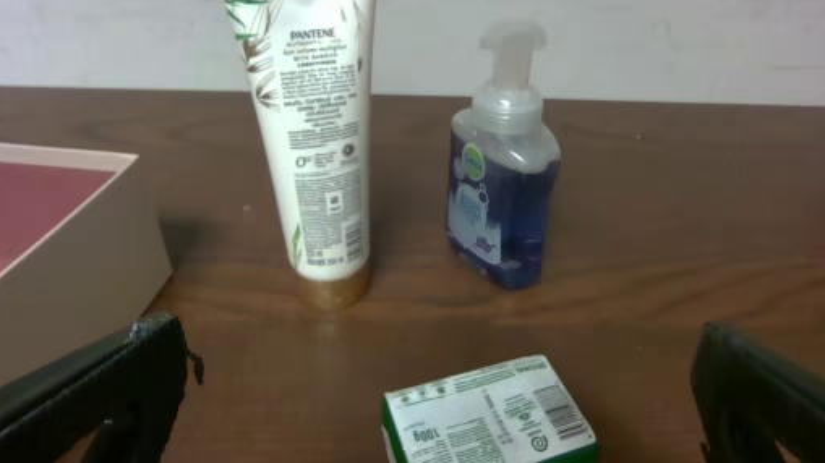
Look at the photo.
### Distance of the box located at (46,269) from the gripper fingertips (millimeters)? Format: JSON
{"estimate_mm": 227}

### Should the end effector go left or right so it's aligned with the bottle located at (504,161)? Format: JSON
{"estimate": "right"}

### How far forward until the jaws are level with the bottle located at (504,161) (millimeters)? Format: JSON
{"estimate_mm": 208}

